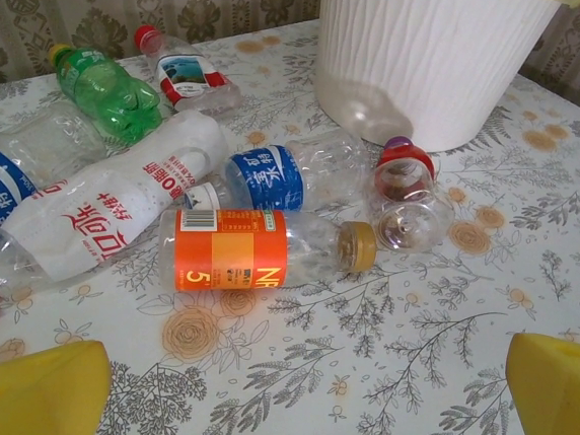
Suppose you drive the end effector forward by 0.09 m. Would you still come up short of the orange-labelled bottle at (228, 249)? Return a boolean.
true
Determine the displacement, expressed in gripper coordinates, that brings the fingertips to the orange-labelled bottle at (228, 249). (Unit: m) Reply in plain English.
In gripper coordinates, the offset from the fingertips to the orange-labelled bottle at (228, 249) is 0.048 m left, 0.065 m down and 0.156 m forward.
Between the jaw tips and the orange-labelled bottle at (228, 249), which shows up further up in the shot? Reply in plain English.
In the shot, the orange-labelled bottle at (228, 249) appears further up.
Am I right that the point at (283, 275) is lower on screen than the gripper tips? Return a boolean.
False.
